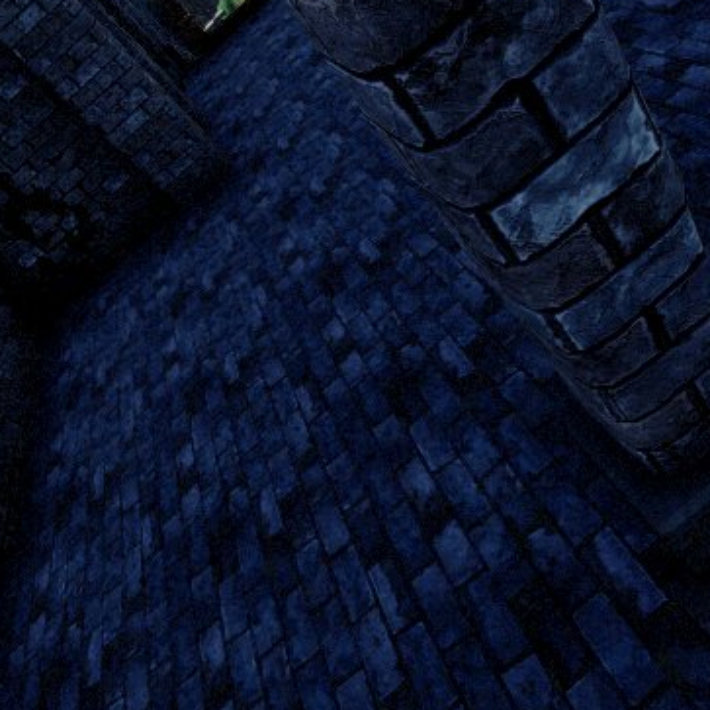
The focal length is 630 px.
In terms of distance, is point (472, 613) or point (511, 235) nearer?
point (511, 235)

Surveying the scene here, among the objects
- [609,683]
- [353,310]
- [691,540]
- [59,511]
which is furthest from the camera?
[59,511]

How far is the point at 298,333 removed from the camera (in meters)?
4.97

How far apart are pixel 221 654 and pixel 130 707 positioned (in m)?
0.69

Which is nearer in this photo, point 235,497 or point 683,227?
point 683,227

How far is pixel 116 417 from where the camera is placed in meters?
5.90

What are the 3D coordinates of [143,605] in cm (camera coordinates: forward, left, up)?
(433, 138, -157)

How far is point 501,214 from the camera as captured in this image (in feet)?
4.68

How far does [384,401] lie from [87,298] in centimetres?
560

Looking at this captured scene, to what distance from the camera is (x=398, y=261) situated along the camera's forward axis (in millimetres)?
4730

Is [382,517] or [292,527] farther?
[292,527]

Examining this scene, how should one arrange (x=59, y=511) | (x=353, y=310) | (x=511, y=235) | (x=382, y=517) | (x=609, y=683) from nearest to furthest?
1. (x=511, y=235)
2. (x=609, y=683)
3. (x=382, y=517)
4. (x=353, y=310)
5. (x=59, y=511)

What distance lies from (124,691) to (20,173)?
580 cm

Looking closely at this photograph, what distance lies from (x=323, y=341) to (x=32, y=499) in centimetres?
331

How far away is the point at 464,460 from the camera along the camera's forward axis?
3.48 metres

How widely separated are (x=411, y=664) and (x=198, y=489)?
82.8 inches

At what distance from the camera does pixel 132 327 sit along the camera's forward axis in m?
6.80

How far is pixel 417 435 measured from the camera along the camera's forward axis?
148 inches

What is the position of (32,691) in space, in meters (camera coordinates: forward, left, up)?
(4.51, 2.15, -2.18)

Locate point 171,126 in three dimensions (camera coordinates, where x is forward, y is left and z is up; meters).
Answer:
(7.10, 2.22, 2.76)

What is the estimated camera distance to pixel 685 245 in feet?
5.50

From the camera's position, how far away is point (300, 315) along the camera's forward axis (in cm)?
508

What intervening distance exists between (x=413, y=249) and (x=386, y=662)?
2693 mm
